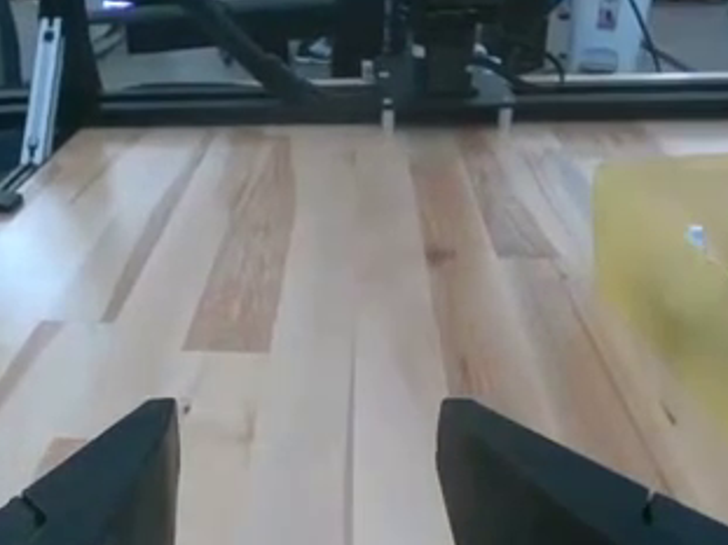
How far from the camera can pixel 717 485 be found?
319 mm

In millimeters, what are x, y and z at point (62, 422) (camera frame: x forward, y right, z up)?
(332, -138, -69)

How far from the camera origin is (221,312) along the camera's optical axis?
427 mm

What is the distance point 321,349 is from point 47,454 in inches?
5.79

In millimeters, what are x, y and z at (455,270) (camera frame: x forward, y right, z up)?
(479, 53, 1)

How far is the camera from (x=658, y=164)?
0.457 metres

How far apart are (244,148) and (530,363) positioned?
385 mm

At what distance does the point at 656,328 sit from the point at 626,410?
5.8cm

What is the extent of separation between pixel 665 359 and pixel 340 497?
0.612 feet

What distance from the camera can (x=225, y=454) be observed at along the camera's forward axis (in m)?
0.319

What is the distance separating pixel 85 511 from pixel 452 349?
0.340 m

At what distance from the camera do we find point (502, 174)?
0.634 meters

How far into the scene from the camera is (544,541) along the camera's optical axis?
0.260 feet

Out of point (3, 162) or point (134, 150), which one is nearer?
point (134, 150)

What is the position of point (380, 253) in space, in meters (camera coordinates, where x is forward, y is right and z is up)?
(0.498, 0.009, 0.012)

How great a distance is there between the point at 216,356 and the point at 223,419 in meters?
0.052

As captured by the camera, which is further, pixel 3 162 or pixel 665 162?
pixel 3 162

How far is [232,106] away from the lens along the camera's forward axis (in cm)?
75.2

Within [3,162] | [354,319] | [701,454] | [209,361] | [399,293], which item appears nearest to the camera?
[701,454]

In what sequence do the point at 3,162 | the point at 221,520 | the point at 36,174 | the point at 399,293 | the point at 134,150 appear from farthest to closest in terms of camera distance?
the point at 3,162, the point at 134,150, the point at 36,174, the point at 399,293, the point at 221,520

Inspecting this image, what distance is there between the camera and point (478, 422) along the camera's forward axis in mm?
99

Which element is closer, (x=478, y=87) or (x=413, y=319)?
(x=413, y=319)

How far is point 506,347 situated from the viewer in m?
0.404
